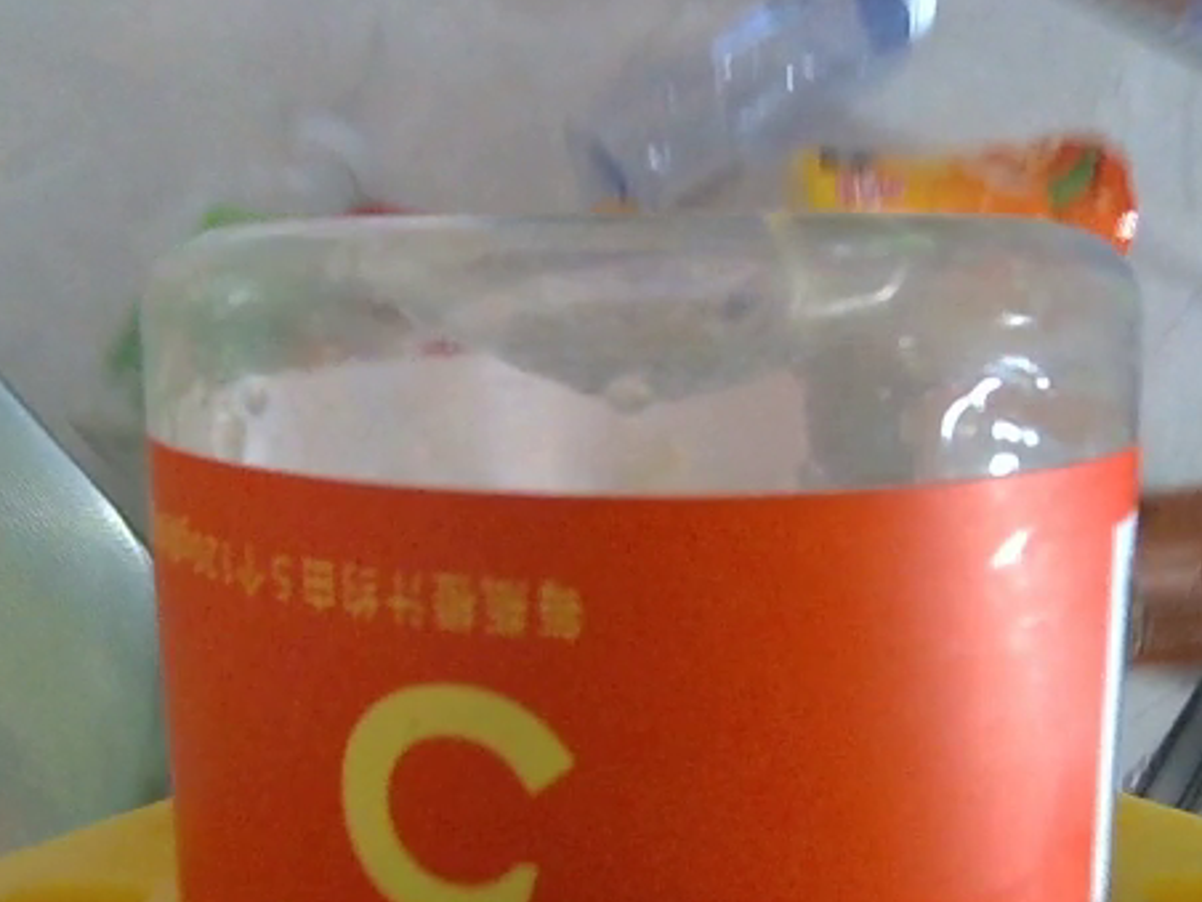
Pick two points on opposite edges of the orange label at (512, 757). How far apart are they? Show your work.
Real span ≈ 5.4 cm
Endpoints: (174, 755), (1105, 763)
Span in the image = √((1105 - 174)² + (763 - 755)²) = 931 px
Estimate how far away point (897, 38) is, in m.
0.46
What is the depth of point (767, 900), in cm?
5.1
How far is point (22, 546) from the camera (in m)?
0.24
